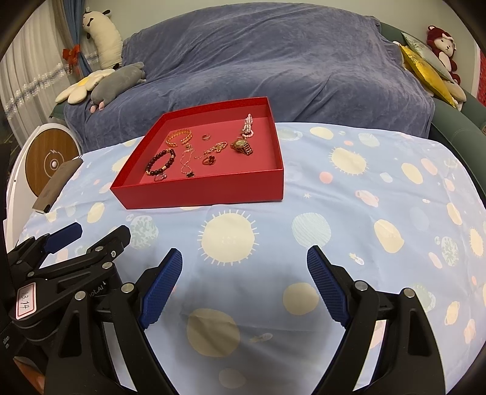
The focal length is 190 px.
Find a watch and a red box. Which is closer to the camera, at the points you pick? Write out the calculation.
Watch: pixel (242, 145), depth ≈ 29.2 cm
Red box: pixel (238, 177), depth ≈ 20.2 cm
Compare the depths: 20.2 < 29.2
Closer to the camera: red box
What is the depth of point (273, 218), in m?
0.217
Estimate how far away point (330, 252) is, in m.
0.181
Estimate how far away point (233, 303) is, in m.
0.159
